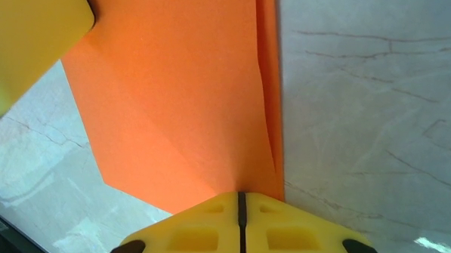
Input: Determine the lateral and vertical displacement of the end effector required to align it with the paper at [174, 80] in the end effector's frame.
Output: 20 mm to the left; 38 mm up
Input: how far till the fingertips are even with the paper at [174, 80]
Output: 13 mm
